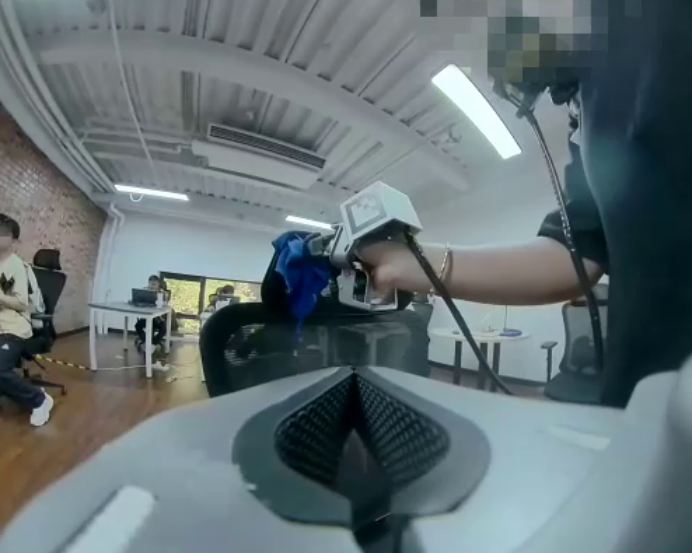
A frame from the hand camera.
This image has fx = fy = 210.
- The spot at pixel (402,279) and the spot at pixel (317,150): which of them is farther from the lens? Answer in JSON.
- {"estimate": "spot at pixel (317,150)"}
- Compare the spot at pixel (511,381) with the spot at pixel (346,164): which one is closer to the camera? Answer in JSON.
- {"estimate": "spot at pixel (511,381)"}
- Does the gap between the lens and the spot at pixel (165,163) exceed 5 m? Answer in JSON.
- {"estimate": false}
- Looking at this photo, would you say the spot at pixel (346,150) is nearer to the camera than the spot at pixel (250,133)? Answer in JSON.
- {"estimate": false}
